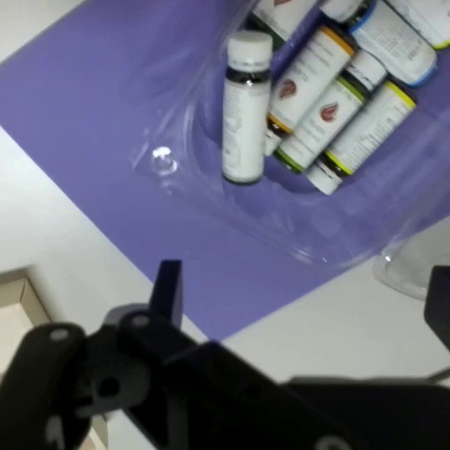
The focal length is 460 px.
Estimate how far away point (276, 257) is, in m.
0.350
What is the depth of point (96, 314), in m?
0.352
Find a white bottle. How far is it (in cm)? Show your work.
Pixel: (246, 119)
Edges: (238, 182), (252, 30)
Size in pixels = sqrt((252 - 238)^2 + (182 - 30)^2) = 153 px
Physical size ≈ 8.1 cm
Depth = focal length * physical size / size in pixels = 460 * 8.1 / 153 = 24.4 cm
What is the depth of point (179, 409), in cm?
9.6
